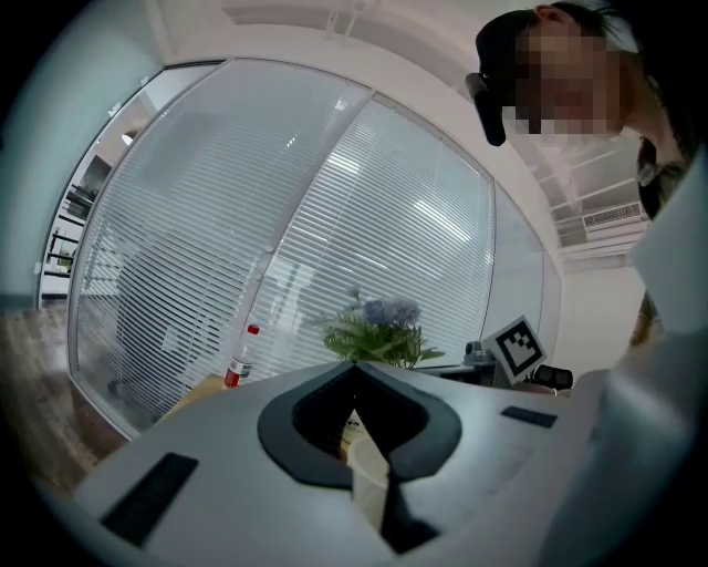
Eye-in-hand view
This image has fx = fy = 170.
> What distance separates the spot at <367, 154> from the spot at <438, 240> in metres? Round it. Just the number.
0.52
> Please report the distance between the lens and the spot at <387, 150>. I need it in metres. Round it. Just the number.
0.70
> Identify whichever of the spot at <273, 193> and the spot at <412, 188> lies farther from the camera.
spot at <412, 188>
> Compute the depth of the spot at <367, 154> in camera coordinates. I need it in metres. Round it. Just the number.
0.66
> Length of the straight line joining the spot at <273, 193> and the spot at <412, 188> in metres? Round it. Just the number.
0.61
